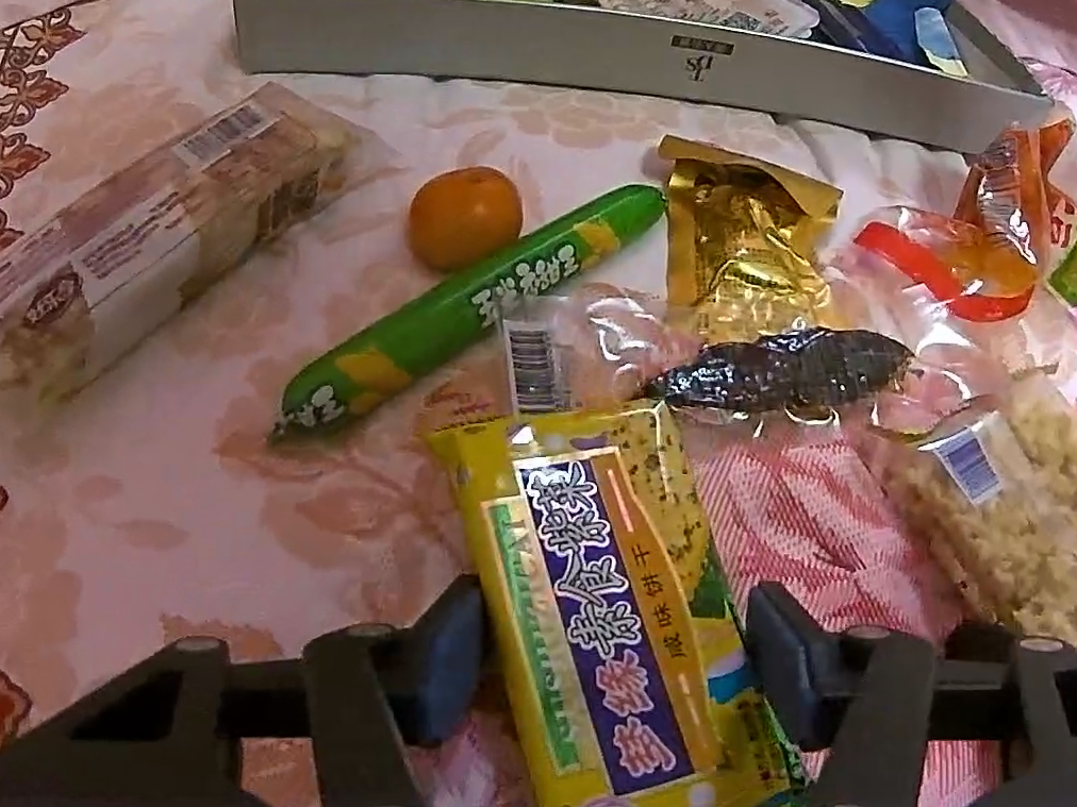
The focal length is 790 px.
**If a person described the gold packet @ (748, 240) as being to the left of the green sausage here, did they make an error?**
yes

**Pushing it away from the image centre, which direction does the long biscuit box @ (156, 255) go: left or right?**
left

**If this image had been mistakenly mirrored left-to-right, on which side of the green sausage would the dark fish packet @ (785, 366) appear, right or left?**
left

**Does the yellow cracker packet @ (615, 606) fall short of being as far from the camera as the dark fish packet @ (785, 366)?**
yes

